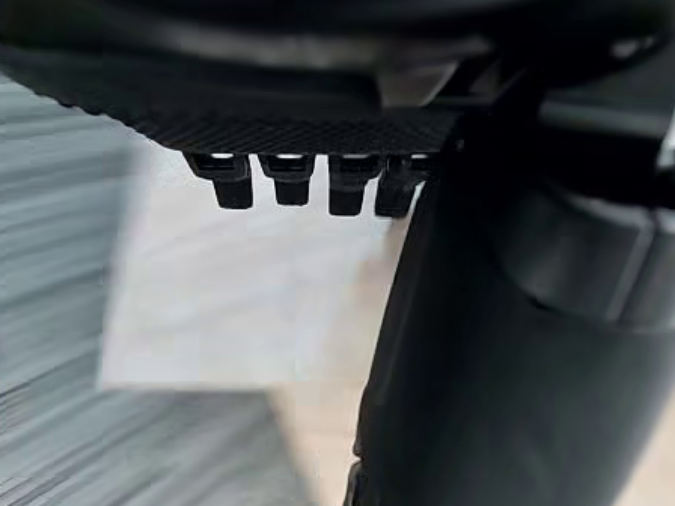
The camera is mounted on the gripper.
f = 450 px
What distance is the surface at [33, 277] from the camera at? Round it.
56 centimetres or so.
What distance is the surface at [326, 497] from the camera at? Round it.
77 centimetres or so.
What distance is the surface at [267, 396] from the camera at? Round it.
76 centimetres or so.
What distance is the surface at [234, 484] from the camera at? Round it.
68 centimetres or so.
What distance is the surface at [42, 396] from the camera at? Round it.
54 centimetres or so.
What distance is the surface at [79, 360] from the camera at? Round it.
57 centimetres or so.
